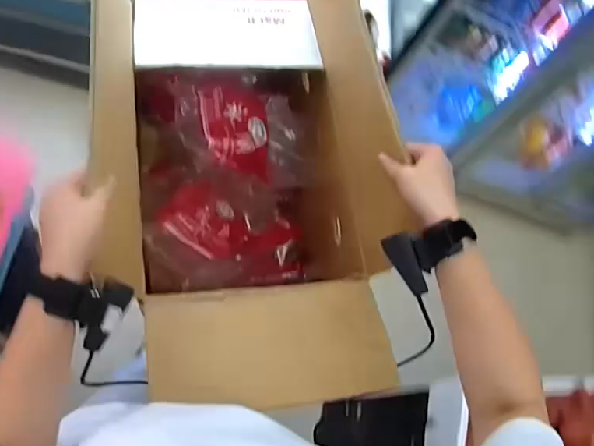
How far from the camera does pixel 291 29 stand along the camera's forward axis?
71.3 cm

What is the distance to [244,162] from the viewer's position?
2.395ft

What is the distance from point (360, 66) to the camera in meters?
0.588

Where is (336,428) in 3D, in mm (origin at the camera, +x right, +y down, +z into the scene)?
(129, 575, 1256)

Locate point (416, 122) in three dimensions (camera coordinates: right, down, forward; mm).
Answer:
(472, -375, 1795)

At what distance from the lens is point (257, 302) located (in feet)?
1.878

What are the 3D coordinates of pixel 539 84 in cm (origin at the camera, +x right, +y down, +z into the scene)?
(91.5, -46.9, 155.2)

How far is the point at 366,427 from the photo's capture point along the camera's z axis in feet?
3.851

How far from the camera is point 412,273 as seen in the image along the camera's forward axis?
49.1 centimetres

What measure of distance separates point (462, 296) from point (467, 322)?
0.084 ft

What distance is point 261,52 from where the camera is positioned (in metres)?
0.680

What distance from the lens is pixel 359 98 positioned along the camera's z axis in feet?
2.009

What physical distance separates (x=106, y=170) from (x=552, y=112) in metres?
1.771

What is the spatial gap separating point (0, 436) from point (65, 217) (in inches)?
8.85

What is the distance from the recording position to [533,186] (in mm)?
2001
